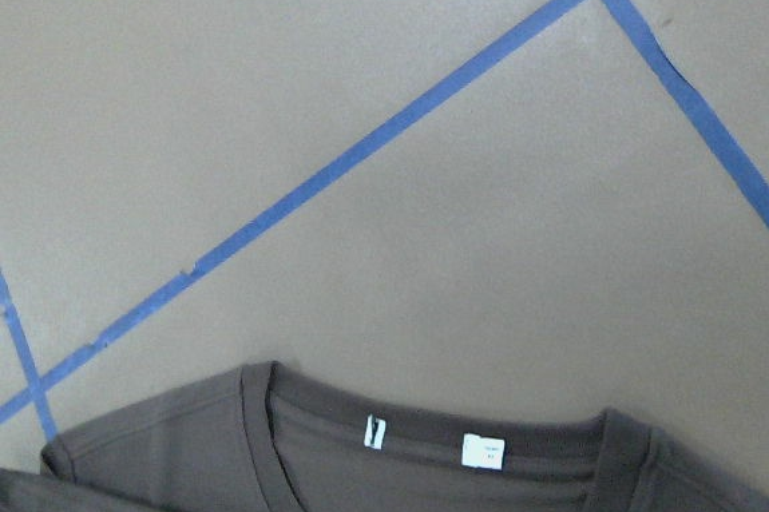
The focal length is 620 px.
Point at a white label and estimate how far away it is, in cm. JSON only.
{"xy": [483, 451], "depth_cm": 28.2}
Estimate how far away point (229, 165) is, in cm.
34.6
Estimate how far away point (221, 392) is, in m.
0.33
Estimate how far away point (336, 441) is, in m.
0.31
